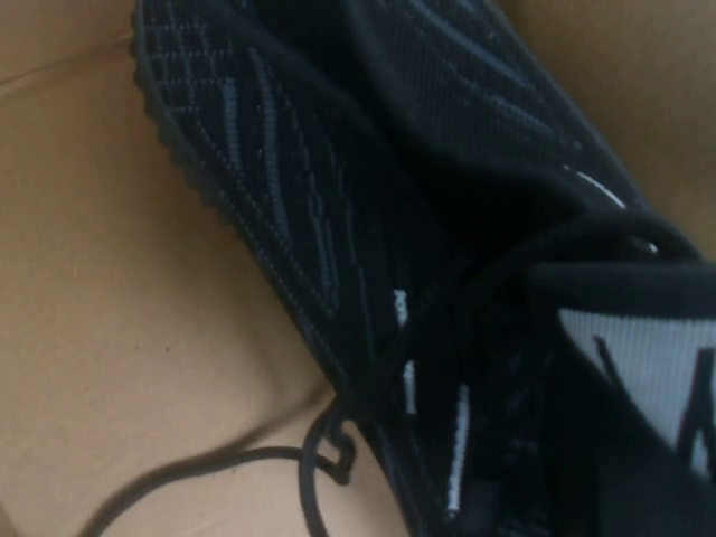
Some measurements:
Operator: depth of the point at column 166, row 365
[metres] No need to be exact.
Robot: The depth is 0.23 m.
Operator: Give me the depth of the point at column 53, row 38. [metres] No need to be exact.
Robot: About 0.24 m from the camera.
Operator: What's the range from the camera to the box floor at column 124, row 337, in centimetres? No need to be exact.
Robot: It's about 23 cm away.
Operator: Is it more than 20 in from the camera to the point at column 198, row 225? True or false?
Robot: false
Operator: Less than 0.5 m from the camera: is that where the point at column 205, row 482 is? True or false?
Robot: true
